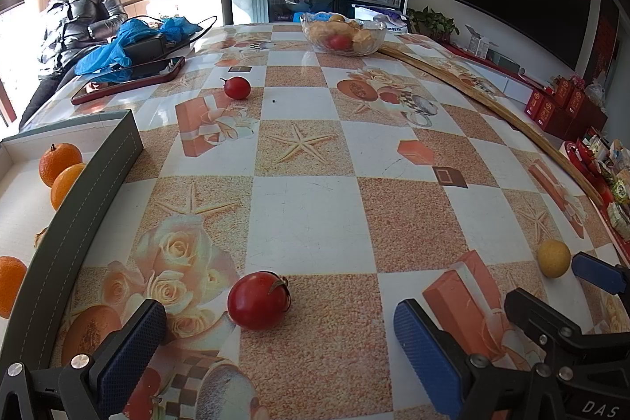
**Question:** If a laser pointer's dot moved from the phone @ (x=158, y=72) to the small red fruit @ (x=260, y=300) on a screen displaying this picture, would it travel left or right?
A. right
B. left
**Answer:** A

**Question:** If this photo were mirrored left-to-right, would the small red fruit @ (x=260, y=300) appear on the left or right of the phone @ (x=158, y=72)?
A. left
B. right
**Answer:** A

**Question:** If a function returns true when its first argument is farther from the camera, does `check(the dark red fruit @ (x=237, y=88), the small red fruit @ (x=260, y=300))` return true?
A. yes
B. no
**Answer:** A

**Question:** If they were exactly equal in size, which would fill less of the frame: the small red fruit @ (x=260, y=300) or the dark red fruit @ (x=237, y=88)?
A. the dark red fruit
B. the small red fruit
**Answer:** A

